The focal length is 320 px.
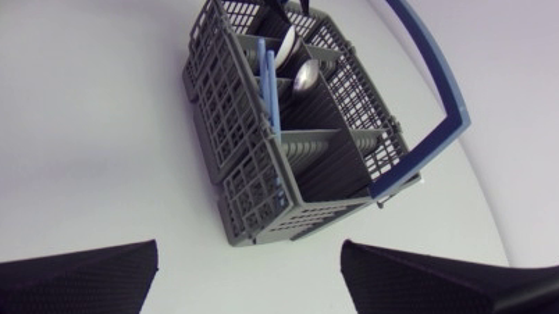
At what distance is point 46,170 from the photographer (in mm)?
220

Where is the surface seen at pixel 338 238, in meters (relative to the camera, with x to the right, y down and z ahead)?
(0.068, 0.091, 0.346)

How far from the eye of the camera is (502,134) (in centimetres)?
59.1

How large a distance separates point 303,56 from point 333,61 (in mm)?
71

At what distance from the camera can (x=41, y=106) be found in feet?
0.793

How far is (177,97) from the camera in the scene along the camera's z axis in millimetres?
329

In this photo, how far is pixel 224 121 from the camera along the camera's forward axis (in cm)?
26.1

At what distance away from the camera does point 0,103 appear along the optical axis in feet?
0.714

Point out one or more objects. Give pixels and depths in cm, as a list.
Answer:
- basket [239,142]: 24.1 cm
- spoon [306,72]: 25.3 cm

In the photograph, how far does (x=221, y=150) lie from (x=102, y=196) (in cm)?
11.3

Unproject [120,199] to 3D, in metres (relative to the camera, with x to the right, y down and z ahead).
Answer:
(-0.136, 0.036, 0.246)

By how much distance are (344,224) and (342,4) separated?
58.2 centimetres

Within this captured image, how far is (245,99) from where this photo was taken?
23.1 centimetres

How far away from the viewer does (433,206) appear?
47.8cm

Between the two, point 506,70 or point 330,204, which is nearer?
point 330,204

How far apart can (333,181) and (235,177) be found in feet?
0.265

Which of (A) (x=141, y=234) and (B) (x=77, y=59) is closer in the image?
(A) (x=141, y=234)
